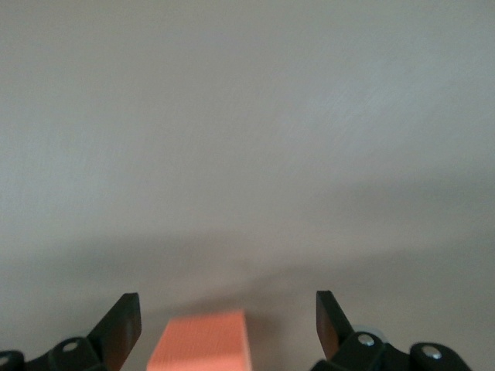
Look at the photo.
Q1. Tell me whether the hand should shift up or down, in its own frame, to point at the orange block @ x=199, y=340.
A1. Move down.

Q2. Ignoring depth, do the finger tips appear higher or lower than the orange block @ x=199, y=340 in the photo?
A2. The finger tips are higher in the photo.

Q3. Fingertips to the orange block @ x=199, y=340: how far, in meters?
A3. Close to 0.060 m.

